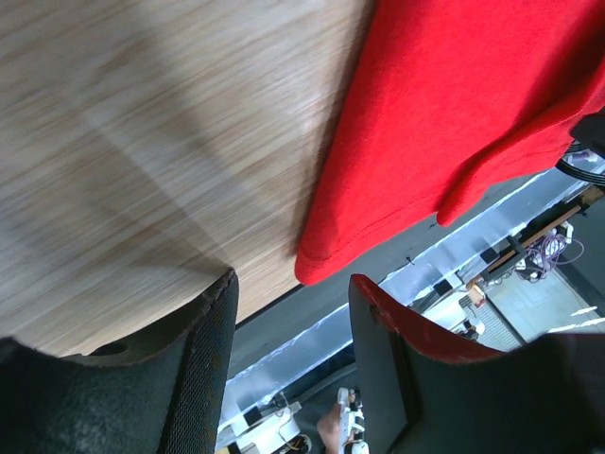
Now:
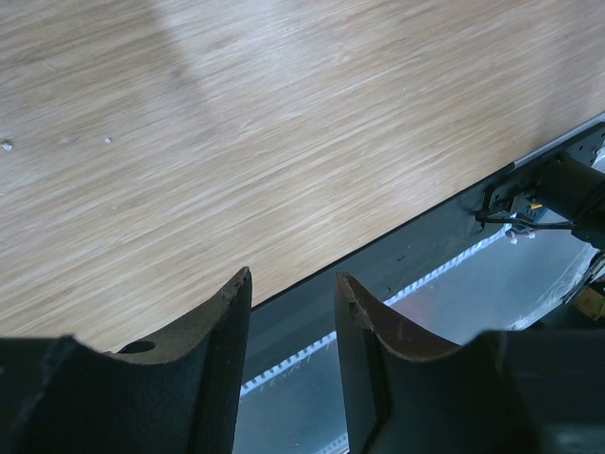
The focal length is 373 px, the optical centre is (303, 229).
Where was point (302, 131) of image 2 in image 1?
[313, 66]
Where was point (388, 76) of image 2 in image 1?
out of view
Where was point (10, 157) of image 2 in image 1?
out of view
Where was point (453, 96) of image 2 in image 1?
out of view
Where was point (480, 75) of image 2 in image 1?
out of view
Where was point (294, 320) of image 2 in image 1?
[276, 326]
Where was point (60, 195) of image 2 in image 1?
out of view
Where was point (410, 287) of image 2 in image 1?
[433, 244]
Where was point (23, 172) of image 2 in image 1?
out of view
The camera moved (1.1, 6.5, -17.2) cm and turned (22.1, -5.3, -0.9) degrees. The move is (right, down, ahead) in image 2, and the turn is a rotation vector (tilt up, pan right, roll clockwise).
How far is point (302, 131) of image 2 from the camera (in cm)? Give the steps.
Match in image 1: (313, 66)
Lens distortion: small
Without the rotation = (313, 66) rotated by (-22.1, 5.3, 0.9) degrees = (347, 219)
Disparity in y = 219 - 131 = 88 px
Pixels from centre = 219 - 229 = -10 px
Depth = (focal length * move down - pixels from centre * move ahead) / disparity = (373 * 6.5 - (-10) * (-17.2)) / 88 = (2424.5 - 172) / 88 = 2252.5 / 88 = 25.6 cm
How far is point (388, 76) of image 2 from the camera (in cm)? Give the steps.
Match in image 1: out of view, so can't triangulate
Depth by eye: about 26.6 cm
